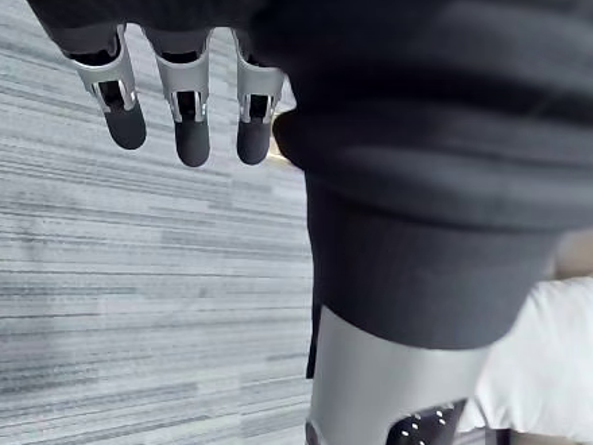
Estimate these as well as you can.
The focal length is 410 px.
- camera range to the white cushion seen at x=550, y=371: 102.4 cm
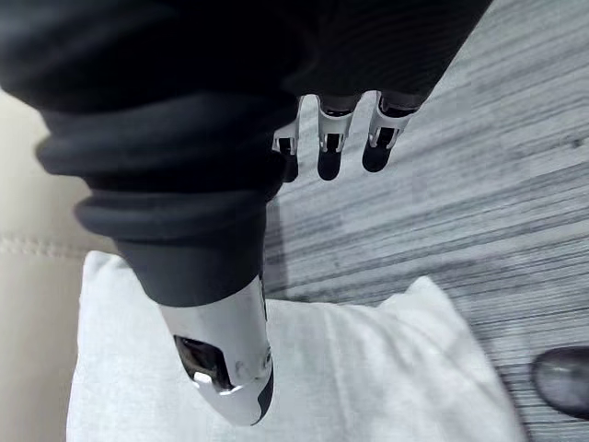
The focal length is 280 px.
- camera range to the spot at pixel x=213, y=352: 6.8 cm
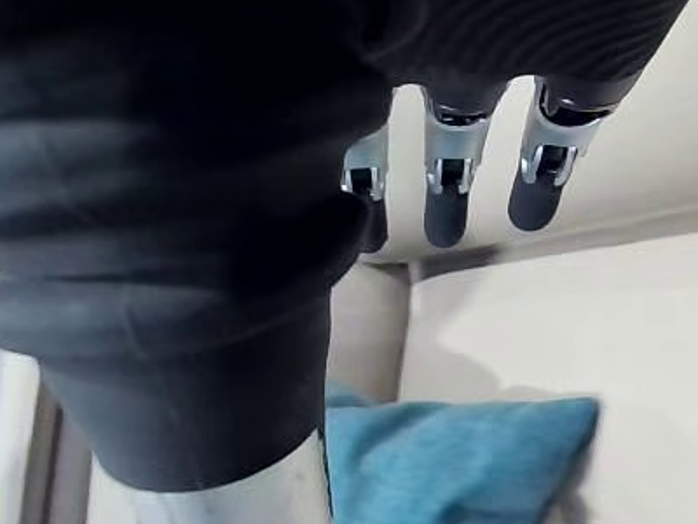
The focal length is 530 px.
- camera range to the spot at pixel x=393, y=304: 54.4 cm
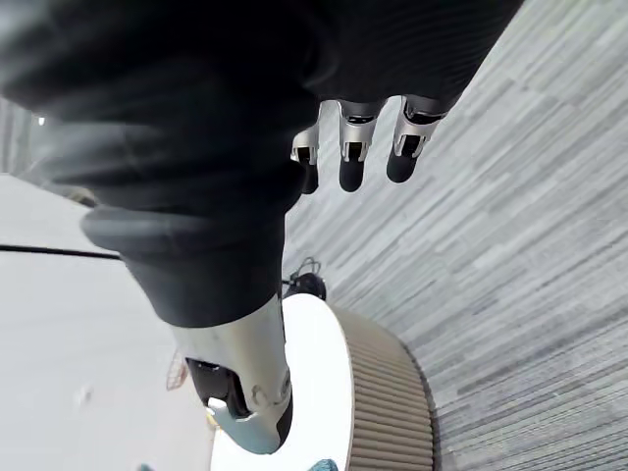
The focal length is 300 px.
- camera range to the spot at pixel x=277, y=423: 8.1 cm
